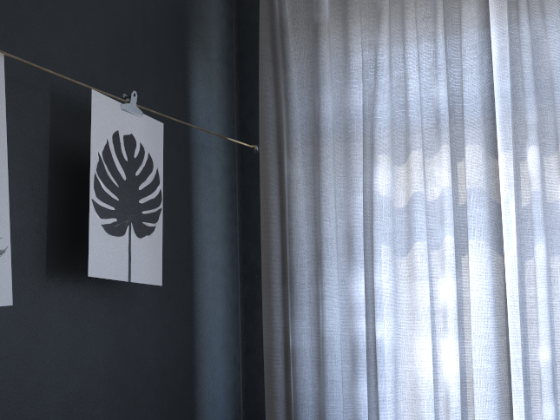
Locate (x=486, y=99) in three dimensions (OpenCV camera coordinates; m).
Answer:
(0.75, -0.40, 2.86)

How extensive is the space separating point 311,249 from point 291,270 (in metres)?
0.14

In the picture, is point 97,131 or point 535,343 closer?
point 97,131

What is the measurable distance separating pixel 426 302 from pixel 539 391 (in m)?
0.51

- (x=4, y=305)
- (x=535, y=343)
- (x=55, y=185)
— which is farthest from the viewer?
(x=535, y=343)

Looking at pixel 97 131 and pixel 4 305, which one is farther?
pixel 97 131

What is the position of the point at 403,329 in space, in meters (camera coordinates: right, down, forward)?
(0.46, 0.45, 2.86)

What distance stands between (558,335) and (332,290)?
2.82ft

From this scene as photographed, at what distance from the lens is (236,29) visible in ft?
11.6

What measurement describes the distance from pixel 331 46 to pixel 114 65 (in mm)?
927

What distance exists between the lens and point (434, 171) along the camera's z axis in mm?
2915

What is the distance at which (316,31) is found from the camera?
3.21 metres

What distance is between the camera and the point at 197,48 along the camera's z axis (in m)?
3.21

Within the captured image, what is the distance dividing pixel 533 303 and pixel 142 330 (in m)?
1.36

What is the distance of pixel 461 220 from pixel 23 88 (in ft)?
5.14

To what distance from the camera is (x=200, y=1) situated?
3.28 m

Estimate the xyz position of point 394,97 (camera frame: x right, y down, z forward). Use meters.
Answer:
(0.44, -0.43, 3.00)

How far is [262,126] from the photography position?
3204 millimetres

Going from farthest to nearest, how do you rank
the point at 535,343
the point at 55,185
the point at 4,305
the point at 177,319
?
the point at 177,319 → the point at 535,343 → the point at 55,185 → the point at 4,305

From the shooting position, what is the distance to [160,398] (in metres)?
2.71

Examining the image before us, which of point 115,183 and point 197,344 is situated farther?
point 197,344

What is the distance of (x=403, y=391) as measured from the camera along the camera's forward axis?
283cm

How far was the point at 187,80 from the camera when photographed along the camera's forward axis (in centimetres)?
311
